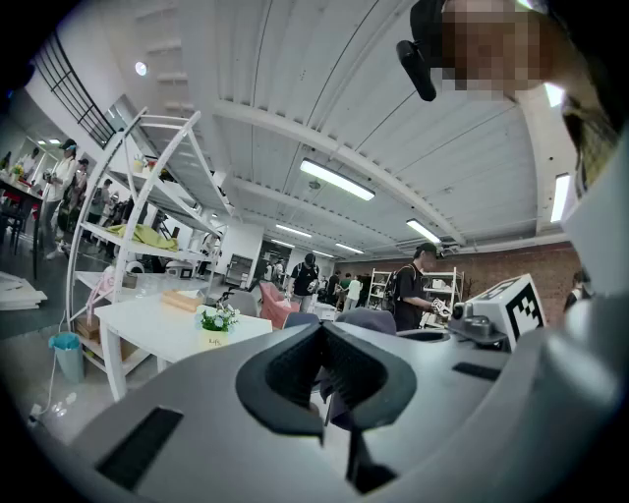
| the point at x=352, y=114 farther than the point at x=241, y=337 by (m) | 0.64 |
| depth separation the point at x=297, y=186 to the point at x=381, y=229 (m) | 1.04 |
| the point at x=249, y=126 range from camera (m) | 1.65 |
| the point at x=328, y=205–the point at x=352, y=114 distance (m) | 2.29 |
| depth reading for the point at x=328, y=205 (m) | 3.53 |
| true distance the point at x=335, y=172 to the point at x=381, y=229 (m) | 2.72 |
| the point at x=335, y=172 observed depth (m) | 1.89 |
